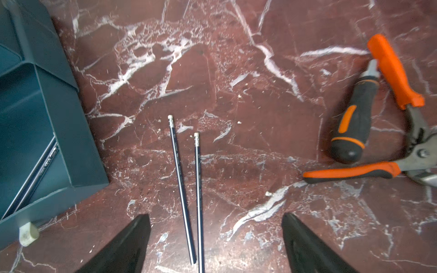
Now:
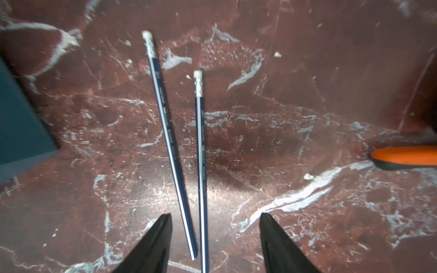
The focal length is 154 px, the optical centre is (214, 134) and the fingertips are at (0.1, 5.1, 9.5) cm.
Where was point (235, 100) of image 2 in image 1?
[217, 147]
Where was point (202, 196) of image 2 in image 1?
[199, 211]
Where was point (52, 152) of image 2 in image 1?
[104, 185]
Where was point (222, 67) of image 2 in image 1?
[209, 130]
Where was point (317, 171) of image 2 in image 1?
[273, 189]
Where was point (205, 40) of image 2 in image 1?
[200, 117]
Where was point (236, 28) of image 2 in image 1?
[216, 111]
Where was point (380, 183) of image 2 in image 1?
[316, 196]
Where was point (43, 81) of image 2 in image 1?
[109, 142]
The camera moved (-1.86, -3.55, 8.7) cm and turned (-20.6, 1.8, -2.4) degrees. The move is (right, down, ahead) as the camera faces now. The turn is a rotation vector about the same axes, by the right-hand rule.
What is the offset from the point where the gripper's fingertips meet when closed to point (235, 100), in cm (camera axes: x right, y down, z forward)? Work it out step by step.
Same point in image 1: (217, 147)
Lens distortion: small
Without the rotation = (217, 147) rotated by (20.6, -1.8, 2.4) degrees = (213, 91)
Disparity in x = 213 - 235 = -22 px
Pixels from centre = 213 - 214 = -1 px
Depth = (focal length · move right - pixels from centre · move ahead) / disparity = (154 · (-1.86) - (-1) · 8.7) / (-22) = (-286.44 - (-8.7)) / (-22) = -277.74 / (-22) = 12.6 cm
Right of the camera ≈ 1.7 cm
Down from the camera ≈ -2.6 cm
From the fingertips = (right, down, depth) - fingertips = (1.7, -2.6, 12.6) - (0.1, 5.1, 9.5) = (1.6, -7.7, 3.1) cm
Would closing now pinch that exact spot? no
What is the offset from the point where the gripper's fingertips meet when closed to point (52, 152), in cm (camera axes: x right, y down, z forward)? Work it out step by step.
Same point in image 1: (104, 185)
Lens distortion: small
Without the rotation = (104, 185) rotated by (20.6, -1.8, 2.4) degrees = (101, 124)
Disparity in x = 101 - 52 = 49 px
Pixels from centre = 101 - 214 = -113 px
Depth = (focal length · move right - pixels from centre · move ahead) / disparity = (154 · (-1.86) - (-113) · 8.7) / 49 = (-286.44 - (-983.1)) / 49 = 696.66 / 49 = 14.2 cm
Right of the camera ≈ -15.1 cm
Down from the camera ≈ 1.6 cm
From the fingertips = (right, down, depth) - fingertips = (-15.1, 1.6, 14.2) - (0.1, 5.1, 9.5) = (-15.2, -3.5, 4.7) cm
Would closing now pinch that exact spot? no
